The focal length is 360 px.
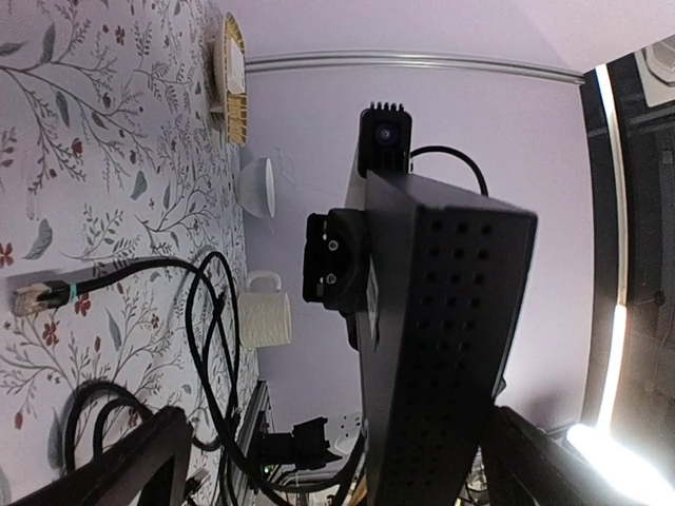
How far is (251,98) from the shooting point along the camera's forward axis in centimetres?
76.6

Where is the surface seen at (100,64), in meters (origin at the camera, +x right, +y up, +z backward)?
(-0.163, 0.127, -0.191)

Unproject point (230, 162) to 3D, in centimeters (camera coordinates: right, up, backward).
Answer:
(-18.7, 15.3, -61.6)

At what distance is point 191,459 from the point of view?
0.979ft

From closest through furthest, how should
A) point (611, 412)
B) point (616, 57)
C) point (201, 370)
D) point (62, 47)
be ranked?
point (62, 47) < point (201, 370) < point (616, 57) < point (611, 412)

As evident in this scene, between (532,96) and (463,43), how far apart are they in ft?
0.856

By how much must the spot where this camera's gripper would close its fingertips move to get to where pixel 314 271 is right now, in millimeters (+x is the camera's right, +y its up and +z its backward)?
(-14, 36, -155)

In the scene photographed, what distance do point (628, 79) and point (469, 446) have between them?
8.915ft

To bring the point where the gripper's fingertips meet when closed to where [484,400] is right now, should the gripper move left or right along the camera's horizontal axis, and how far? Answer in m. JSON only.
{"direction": "right", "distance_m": 0.034}

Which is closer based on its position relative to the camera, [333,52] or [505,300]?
[505,300]

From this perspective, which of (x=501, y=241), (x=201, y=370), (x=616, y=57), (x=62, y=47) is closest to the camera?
(x=501, y=241)

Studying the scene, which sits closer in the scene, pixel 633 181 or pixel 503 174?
pixel 503 174

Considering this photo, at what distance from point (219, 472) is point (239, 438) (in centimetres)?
12.1

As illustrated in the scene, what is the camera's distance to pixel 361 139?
0.237 metres

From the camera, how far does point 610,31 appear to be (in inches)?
20.73

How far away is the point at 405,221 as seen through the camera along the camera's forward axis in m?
0.071

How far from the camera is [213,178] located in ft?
1.636

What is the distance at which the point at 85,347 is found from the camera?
173mm

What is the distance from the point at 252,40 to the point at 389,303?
74.9 centimetres

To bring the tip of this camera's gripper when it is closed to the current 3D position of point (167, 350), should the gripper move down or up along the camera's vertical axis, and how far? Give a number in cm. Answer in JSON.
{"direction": "down", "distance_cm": 4.1}

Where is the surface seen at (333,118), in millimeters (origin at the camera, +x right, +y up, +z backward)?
(-2, 294, -781)

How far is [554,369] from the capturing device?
2.802ft

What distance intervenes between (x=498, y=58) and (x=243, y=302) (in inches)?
32.60

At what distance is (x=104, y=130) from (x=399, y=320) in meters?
0.240

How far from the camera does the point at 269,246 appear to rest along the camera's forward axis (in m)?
0.785

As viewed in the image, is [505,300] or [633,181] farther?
[633,181]

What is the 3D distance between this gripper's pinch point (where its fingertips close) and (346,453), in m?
0.535
